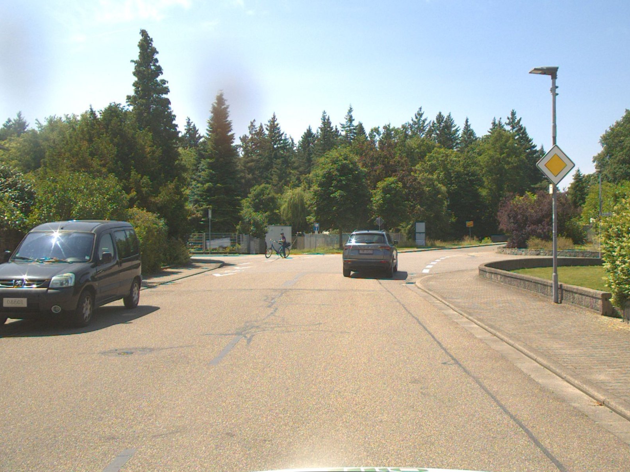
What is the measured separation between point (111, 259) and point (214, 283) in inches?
327

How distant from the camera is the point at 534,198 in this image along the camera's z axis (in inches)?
2122

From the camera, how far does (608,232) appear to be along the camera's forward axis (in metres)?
10.3

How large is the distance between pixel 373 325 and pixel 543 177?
5.45 metres

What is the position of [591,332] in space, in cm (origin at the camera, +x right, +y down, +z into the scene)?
(414, 138, 935)

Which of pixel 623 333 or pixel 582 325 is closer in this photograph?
pixel 623 333

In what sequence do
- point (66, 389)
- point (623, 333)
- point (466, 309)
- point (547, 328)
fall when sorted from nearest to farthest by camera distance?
point (66, 389), point (623, 333), point (547, 328), point (466, 309)

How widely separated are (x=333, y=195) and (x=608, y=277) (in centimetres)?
4928

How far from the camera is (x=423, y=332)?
9.88 metres

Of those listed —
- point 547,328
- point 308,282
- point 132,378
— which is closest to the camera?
point 132,378

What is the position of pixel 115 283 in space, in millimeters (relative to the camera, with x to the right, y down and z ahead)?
(-3799, 870, 12335)

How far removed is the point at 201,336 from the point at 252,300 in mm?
5054

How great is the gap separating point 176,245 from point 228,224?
94.9 feet

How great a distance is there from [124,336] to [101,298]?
207cm

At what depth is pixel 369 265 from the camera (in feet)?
70.8

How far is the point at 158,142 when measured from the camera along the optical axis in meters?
36.5

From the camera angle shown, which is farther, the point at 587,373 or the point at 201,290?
the point at 201,290

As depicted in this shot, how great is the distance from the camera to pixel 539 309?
40.2 ft

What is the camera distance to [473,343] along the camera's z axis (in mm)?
8799

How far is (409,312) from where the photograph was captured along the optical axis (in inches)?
492

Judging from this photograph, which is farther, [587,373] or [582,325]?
[582,325]

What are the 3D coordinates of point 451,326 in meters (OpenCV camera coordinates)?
(2.30, 1.46, 10.68)

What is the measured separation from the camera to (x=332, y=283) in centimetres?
1939
